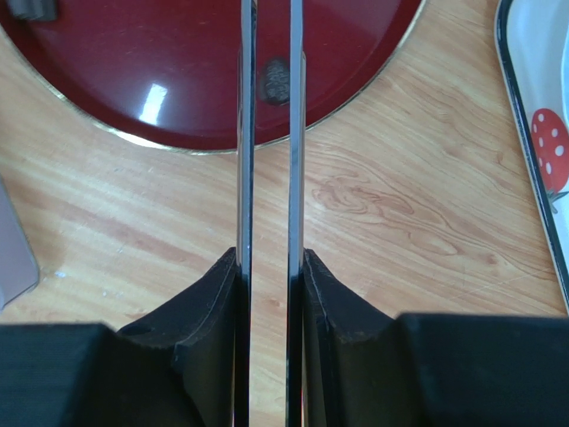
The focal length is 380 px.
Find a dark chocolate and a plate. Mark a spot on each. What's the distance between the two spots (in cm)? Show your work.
Dark chocolate: at (277, 80), depth ≈ 25.9 cm
Plate: at (162, 53), depth ≈ 26.8 cm
Gap across the image ≈ 8.4 cm
Depth gap = 26.8 - 25.9 = 0.9 cm
Total distance = √(gap across the image² + depth gap²) = √(8.4² + 0.9²) = 8.4 cm
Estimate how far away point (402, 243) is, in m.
0.31
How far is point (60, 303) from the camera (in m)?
0.32
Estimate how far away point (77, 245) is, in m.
0.30
